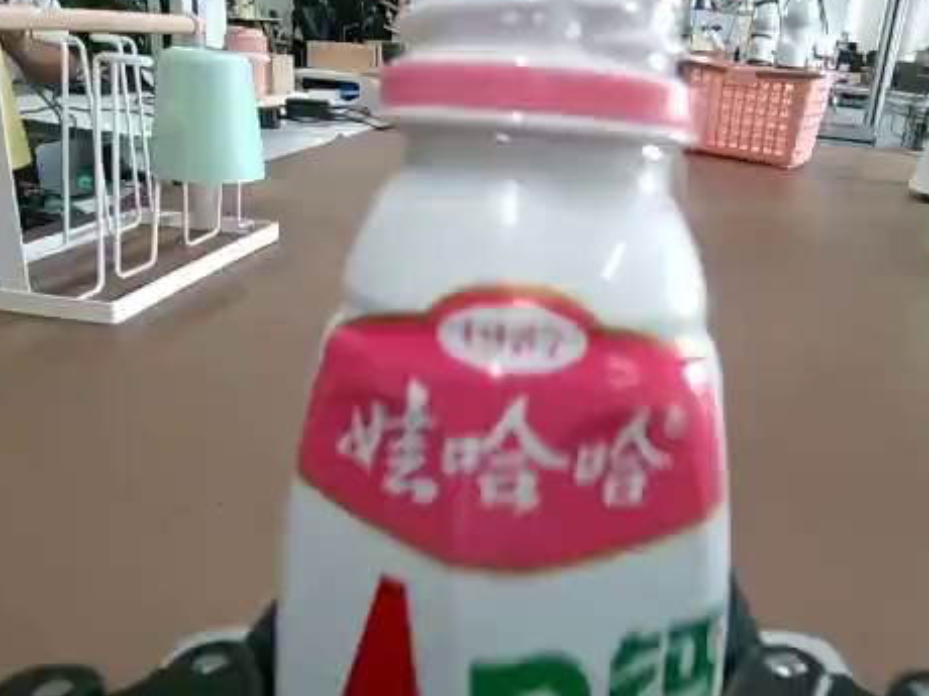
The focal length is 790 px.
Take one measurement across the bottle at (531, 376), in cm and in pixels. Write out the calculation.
Actual span ~ 4.4 cm
Edges: (314, 376), (721, 376)
Span in the image = 721 - 314 = 407 px
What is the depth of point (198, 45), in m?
0.646
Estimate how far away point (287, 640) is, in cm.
8.7
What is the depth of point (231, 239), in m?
0.671
